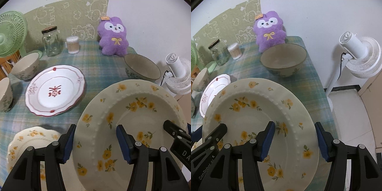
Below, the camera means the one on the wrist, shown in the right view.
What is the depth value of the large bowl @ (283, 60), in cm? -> about 26.4 cm
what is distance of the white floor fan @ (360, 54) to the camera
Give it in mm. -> about 313 mm
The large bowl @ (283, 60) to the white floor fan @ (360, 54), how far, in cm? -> about 40.7 cm
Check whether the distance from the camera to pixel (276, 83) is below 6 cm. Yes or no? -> no
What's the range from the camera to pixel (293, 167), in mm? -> about 83 mm
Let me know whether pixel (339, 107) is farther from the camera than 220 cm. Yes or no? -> no
